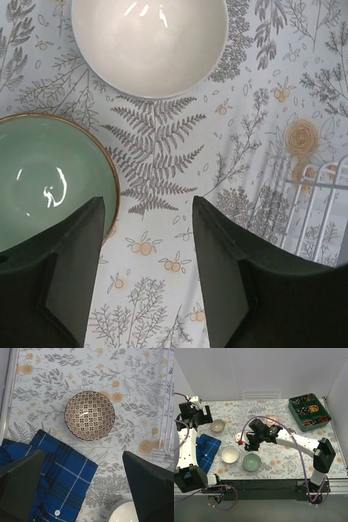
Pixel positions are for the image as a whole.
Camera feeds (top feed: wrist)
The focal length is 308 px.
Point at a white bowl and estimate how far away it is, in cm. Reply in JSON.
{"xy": [148, 31], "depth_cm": 28.3}
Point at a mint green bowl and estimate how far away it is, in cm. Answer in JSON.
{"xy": [29, 183], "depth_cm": 26.9}
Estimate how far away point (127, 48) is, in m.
0.286
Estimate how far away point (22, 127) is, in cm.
22.8
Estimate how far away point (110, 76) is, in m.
0.263
